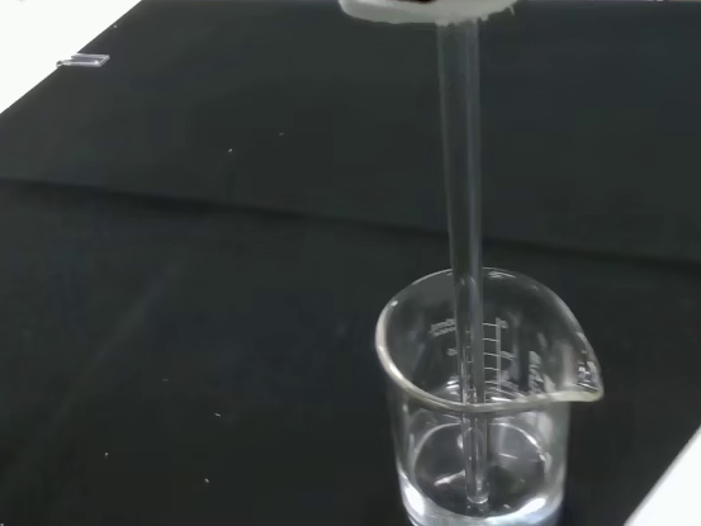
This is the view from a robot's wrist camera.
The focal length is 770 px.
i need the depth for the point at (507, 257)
0.439 m
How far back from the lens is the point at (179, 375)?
0.398 m
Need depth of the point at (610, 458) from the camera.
0.335 m
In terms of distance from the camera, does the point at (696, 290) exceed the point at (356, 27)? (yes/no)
no
